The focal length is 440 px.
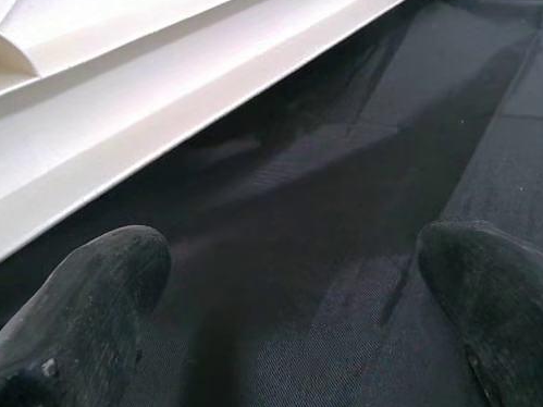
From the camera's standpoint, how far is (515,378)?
72 millimetres

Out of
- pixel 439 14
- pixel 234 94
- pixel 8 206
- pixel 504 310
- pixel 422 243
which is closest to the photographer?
pixel 504 310

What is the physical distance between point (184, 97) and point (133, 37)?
4.8cm

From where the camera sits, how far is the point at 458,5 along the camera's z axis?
0.330 meters

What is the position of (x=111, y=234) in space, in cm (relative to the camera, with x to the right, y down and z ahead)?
(-3.2, 0.6, 8.6)

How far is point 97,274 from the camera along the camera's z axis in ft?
0.234

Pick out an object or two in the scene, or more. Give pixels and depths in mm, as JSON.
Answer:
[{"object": "ribbed underside", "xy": [127, 82], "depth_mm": 193}]

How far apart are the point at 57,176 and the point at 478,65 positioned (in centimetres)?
23.5

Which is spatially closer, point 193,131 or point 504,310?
point 504,310

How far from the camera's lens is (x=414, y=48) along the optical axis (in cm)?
28.0

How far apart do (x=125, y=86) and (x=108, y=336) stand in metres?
0.147

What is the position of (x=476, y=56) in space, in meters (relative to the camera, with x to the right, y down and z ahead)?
(0.125, -0.090, 0.269)

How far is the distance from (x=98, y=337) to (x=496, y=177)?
161mm

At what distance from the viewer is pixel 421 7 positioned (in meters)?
0.332

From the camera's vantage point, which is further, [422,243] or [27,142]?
[27,142]

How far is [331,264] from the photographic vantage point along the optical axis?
0.157 metres

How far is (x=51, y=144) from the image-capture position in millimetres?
169

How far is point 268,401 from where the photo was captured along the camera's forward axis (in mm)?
119
